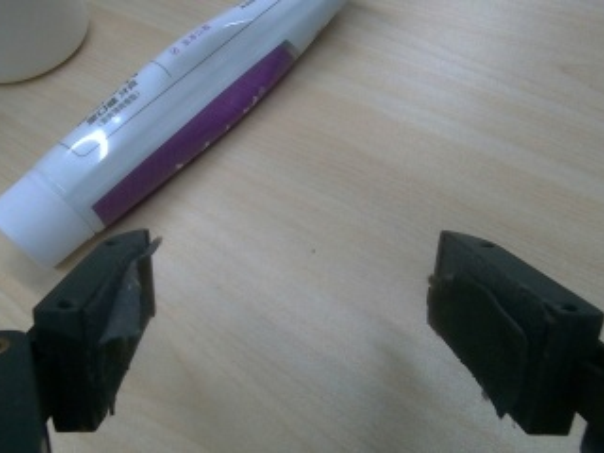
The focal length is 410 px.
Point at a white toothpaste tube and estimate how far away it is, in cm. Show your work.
Location: (189, 95)
Opposite edges: (138, 74), (200, 150)
Span in pixels = √((200 - 138)² + (150 - 74)²) = 98 px
Real span ≈ 3.4 cm
Depth = focal length × real span / span in pixels = 410 × 3.4 / 98 = 14.2 cm
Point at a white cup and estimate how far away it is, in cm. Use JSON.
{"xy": [2, 40], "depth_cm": 17.7}
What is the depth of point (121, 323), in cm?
7.8
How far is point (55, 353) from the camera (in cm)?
6.4
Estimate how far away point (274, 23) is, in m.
0.16
